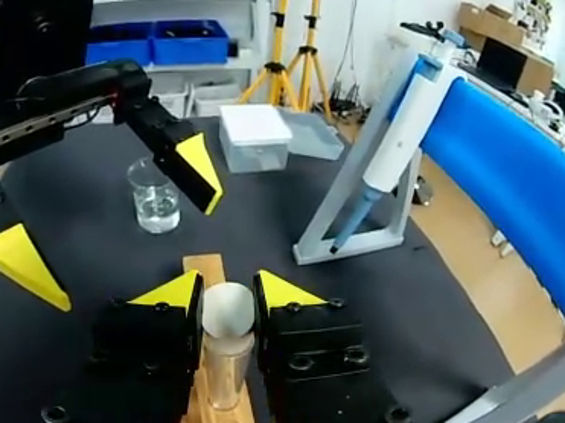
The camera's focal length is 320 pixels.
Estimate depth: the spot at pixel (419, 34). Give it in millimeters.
1862 millimeters
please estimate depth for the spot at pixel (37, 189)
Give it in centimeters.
41.5 centimeters
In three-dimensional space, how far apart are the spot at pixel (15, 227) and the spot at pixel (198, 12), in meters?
2.259 meters
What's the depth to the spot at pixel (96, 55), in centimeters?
130.2 centimeters
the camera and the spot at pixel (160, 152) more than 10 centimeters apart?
yes
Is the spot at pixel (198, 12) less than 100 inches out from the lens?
yes
